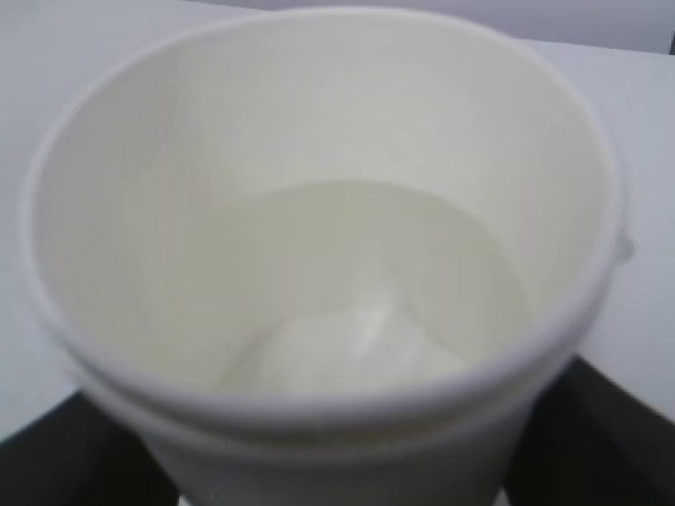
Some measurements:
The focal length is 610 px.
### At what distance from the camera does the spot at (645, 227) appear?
About 18.8 cm

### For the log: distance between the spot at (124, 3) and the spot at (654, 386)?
About 34.6 cm

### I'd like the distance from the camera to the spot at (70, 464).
About 7.3 cm

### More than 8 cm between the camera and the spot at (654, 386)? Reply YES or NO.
YES

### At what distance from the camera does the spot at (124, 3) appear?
About 36.3 cm

